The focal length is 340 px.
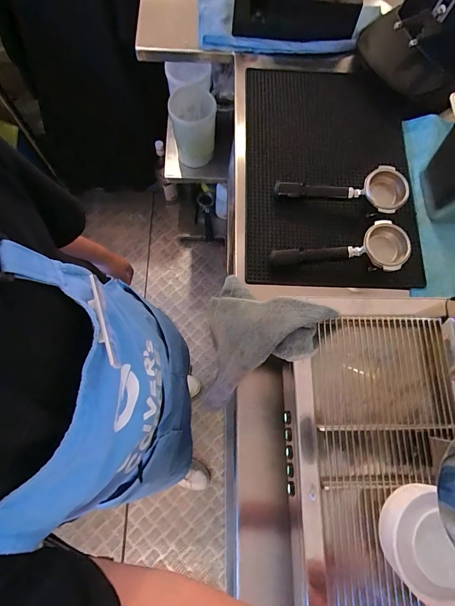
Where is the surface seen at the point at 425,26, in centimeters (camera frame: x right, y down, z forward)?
(34.8, -48.6, 59.6)

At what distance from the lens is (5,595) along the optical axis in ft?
0.733

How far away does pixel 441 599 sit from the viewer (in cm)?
31.0

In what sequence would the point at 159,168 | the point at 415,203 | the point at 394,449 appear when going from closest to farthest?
1. the point at 394,449
2. the point at 415,203
3. the point at 159,168

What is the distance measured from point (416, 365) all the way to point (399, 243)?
0.650 feet

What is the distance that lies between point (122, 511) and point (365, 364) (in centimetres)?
113.4

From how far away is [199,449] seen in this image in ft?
4.164

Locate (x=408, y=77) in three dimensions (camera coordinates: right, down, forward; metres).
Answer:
(0.339, -0.423, 0.636)

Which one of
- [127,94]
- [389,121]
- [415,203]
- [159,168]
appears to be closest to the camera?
[415,203]

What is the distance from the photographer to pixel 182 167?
109.9cm

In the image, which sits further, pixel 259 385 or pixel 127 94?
pixel 127 94

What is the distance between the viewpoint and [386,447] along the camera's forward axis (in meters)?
0.413

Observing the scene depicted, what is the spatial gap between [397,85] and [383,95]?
2.8 cm

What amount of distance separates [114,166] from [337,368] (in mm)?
1340

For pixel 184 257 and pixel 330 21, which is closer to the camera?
pixel 330 21

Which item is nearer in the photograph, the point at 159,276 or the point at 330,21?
the point at 330,21

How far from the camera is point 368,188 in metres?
0.548

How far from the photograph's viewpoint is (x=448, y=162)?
0.590 m

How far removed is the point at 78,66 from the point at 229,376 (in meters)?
1.198

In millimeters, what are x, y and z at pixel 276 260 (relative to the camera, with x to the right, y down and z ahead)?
(79, -68, 545)

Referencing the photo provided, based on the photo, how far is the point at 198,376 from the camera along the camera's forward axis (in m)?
1.324

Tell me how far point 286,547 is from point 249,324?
41.5 centimetres

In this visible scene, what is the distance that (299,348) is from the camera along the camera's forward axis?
399 mm
